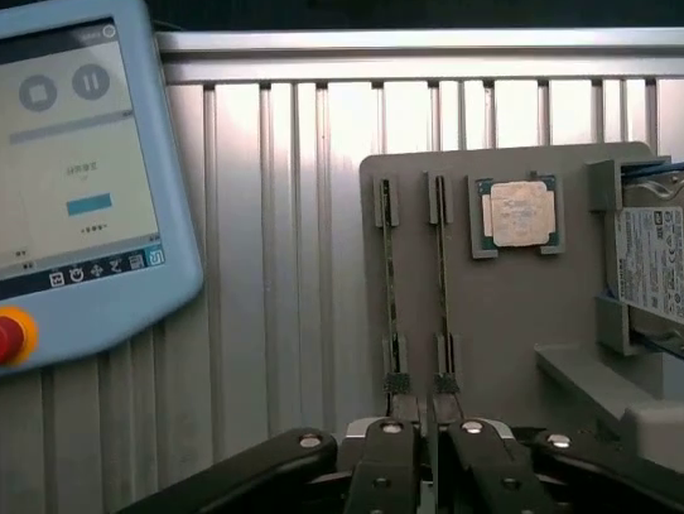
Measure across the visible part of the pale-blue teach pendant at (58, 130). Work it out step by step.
Physical span ≈ 22.7 cm
Opposite edges: (34, 4), (100, 350)
Span in the image = √((100 − 34)² + (350 − 4)²) = 352 px
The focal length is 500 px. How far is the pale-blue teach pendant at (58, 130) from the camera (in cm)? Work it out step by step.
Distance = focal length × physical span / span in the image = 500 × 22.7 / 352 = 32.2 cm
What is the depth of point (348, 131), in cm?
35.4
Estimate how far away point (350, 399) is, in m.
0.352
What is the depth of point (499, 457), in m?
0.090
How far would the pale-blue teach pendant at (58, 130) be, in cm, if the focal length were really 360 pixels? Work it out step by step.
Distance = focal length × physical span / span in the image = 360 × 22.7 / 352 = 23.2 cm
